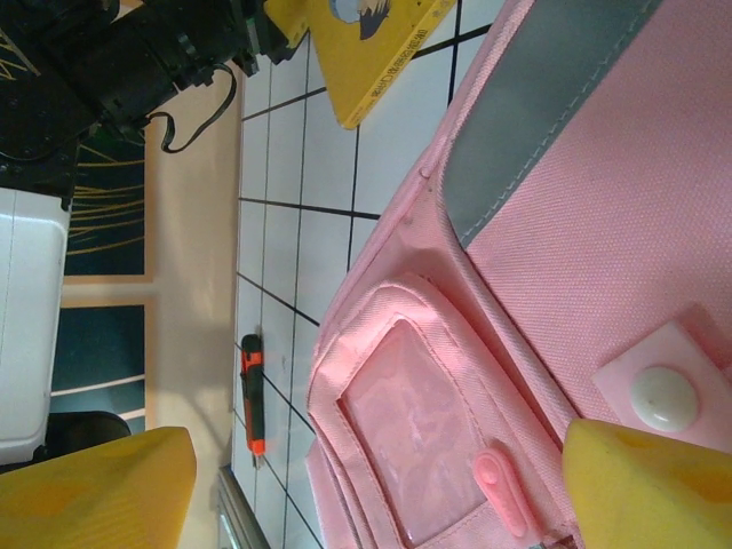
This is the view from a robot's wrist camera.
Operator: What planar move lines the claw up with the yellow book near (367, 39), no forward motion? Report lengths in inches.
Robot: left: 0.1, then up: 3.2
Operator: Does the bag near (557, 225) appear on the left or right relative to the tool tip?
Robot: right
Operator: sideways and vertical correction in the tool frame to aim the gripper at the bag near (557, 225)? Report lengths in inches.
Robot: right: 2.0, then up: 1.2
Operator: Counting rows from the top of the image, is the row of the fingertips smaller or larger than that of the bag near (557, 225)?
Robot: larger
